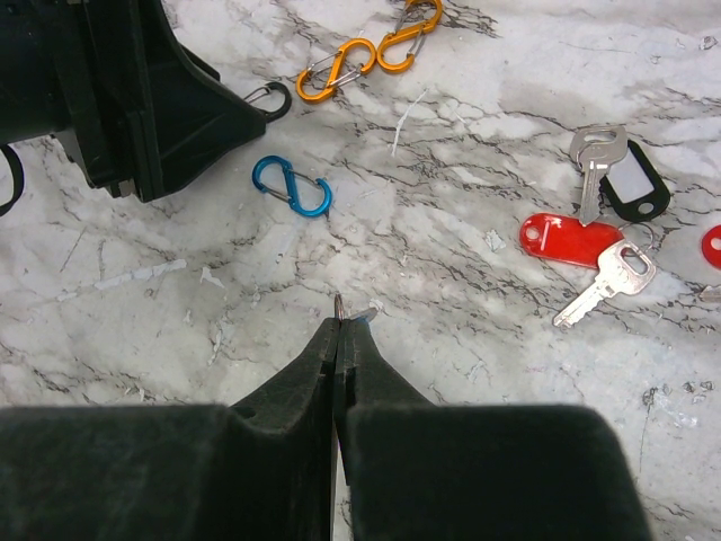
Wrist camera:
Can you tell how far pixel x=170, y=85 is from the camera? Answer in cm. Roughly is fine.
roughly 19 cm

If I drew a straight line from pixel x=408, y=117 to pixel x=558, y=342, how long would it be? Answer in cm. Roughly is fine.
roughly 14 cm

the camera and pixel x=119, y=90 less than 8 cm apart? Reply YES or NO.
NO

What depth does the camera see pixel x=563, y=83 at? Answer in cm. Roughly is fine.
roughly 23 cm

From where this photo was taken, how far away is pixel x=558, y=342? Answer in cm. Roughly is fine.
roughly 21 cm

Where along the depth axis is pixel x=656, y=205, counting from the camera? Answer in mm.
roughly 191 mm

